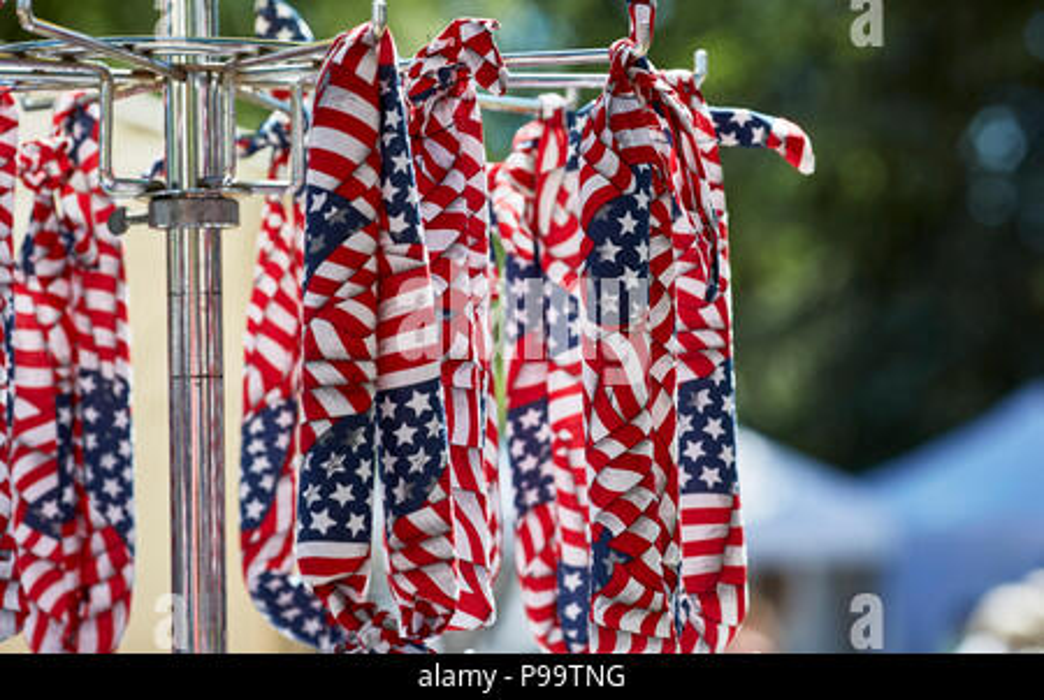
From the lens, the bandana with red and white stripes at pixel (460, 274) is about 111.5 centimetres away.
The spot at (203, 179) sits 112.6 centimetres from the camera.
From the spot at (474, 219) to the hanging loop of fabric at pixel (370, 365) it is 11.9 centimetres.
